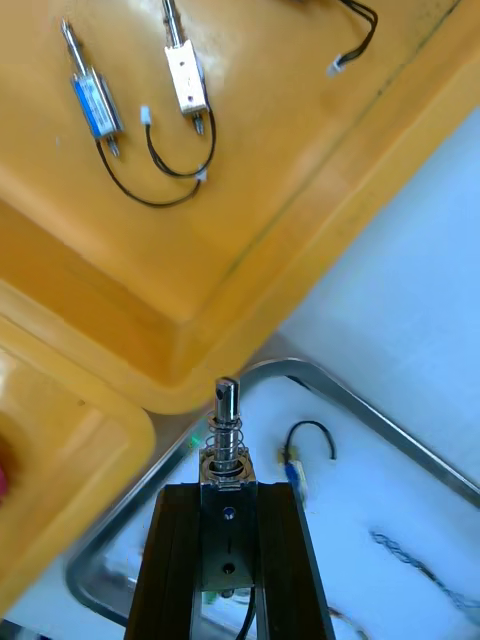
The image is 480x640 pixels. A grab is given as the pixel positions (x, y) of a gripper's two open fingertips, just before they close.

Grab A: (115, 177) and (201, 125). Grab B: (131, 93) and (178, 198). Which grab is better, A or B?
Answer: B

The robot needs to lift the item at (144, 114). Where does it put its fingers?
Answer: [[126, 74], [185, 213]]

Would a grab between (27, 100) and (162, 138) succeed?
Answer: No

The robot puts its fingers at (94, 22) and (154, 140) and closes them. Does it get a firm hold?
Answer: No

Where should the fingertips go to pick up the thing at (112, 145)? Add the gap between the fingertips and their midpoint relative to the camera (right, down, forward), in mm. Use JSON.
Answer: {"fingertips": [[71, 151], [140, 73]], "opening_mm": 54, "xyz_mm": [-65, -103, 203]}

